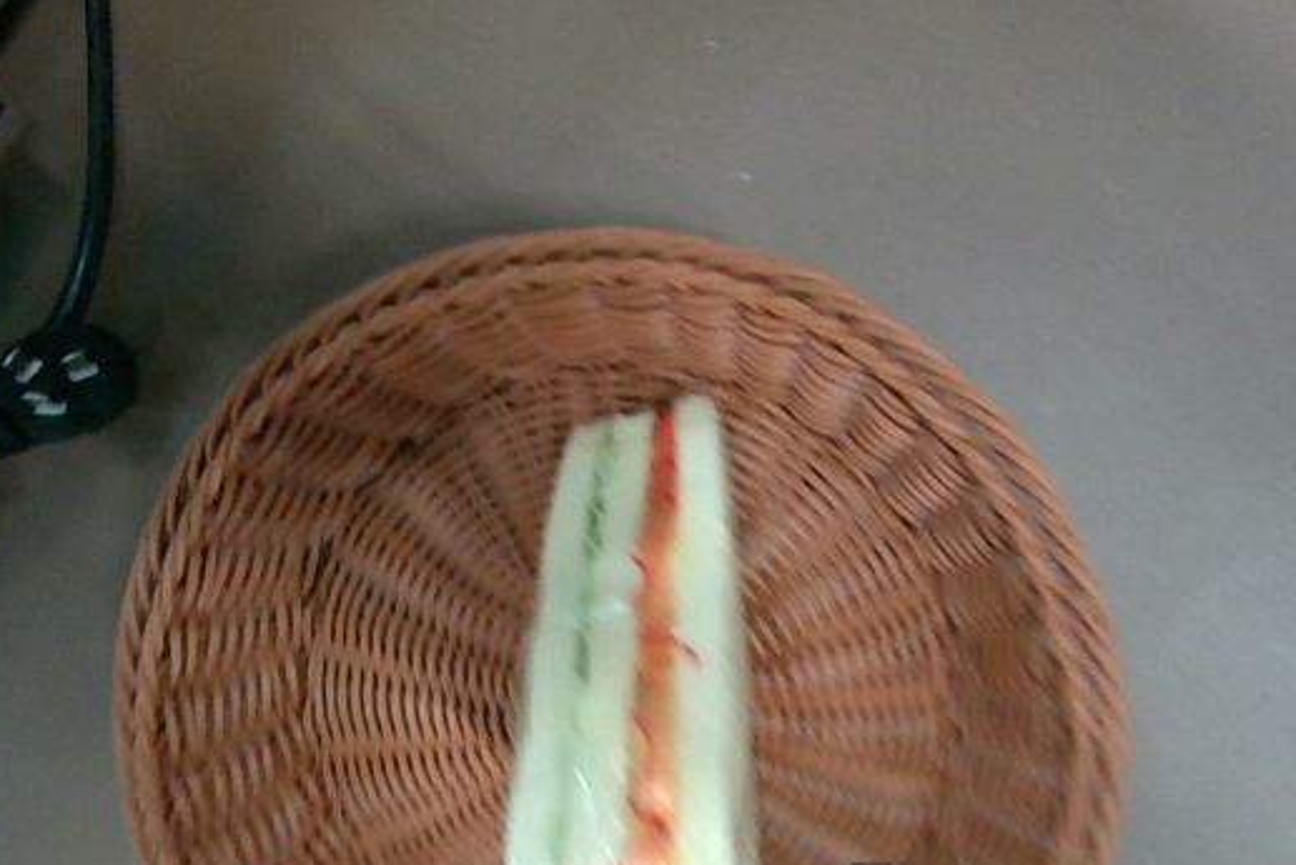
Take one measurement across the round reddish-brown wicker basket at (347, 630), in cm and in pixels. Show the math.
Physical size ≈ 28.7 cm
Opposite edges: (116, 653), (1114, 653)
Apparent size = 1114 − 116 = 998 px
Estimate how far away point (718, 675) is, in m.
0.231
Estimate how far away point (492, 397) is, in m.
0.311
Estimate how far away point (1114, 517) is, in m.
0.312
